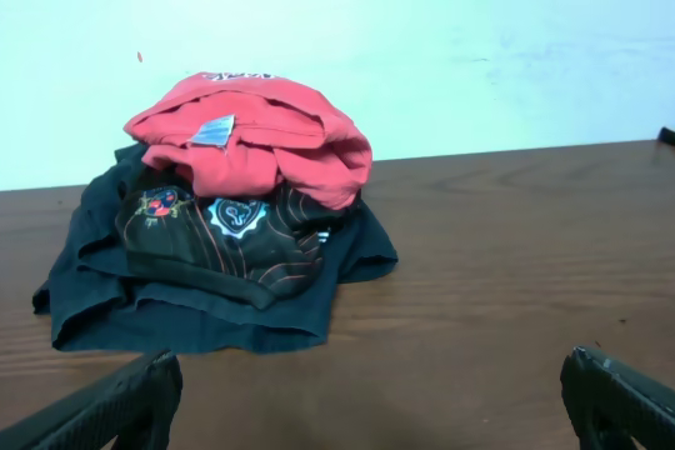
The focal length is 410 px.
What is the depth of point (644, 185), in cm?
52.9
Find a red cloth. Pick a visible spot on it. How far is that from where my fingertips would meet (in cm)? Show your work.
Where the fingertips would meet: at (370, 369), depth ≈ 9.5 cm
Red cloth: at (298, 141), depth ≈ 33.7 cm
Forward = object depth − fingertip depth = 33.7 − 9.5 = 24.2 cm
Right of the fingertips ≈ -6.2 cm
Down from the fingertips ≈ -10.3 cm
Distance = √(forward² + right² + down²) = √(24.2² + (-6.2)² + (-10.3)²) = 27.0 cm
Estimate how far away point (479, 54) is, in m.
0.56
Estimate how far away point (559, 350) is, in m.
0.31
